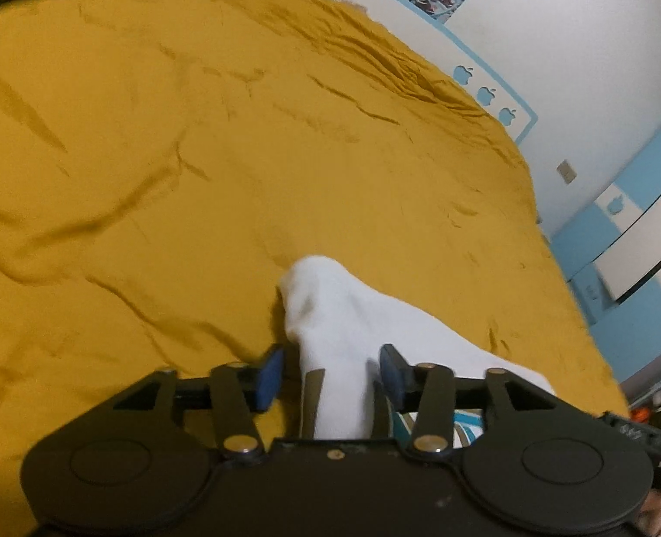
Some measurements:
Question: For the spot at pixel (x=493, y=105) and the spot at pixel (x=228, y=44), whose distance to the camera is larger? Use a full sentence.
Answer: Comparing the spot at pixel (x=228, y=44) and the spot at pixel (x=493, y=105), the more distant object is the spot at pixel (x=493, y=105).

Question: Compare the spot at pixel (x=476, y=90) with the spot at pixel (x=135, y=247): which one is closer to the camera? Use a full sentence.
Answer: Checking the spot at pixel (x=476, y=90) against the spot at pixel (x=135, y=247), the one with less depth is the spot at pixel (x=135, y=247).

Question: Estimate depth: the spot at pixel (x=114, y=391). Use a full sentence.
Answer: Looking through the camera, the spot at pixel (x=114, y=391) is about 0.116 meters away.

Question: Checking: how far is the spot at pixel (x=144, y=107) from my camera right now? Use a full sentence.
Answer: From the viewpoint of this photo, the spot at pixel (x=144, y=107) is 0.239 meters away.

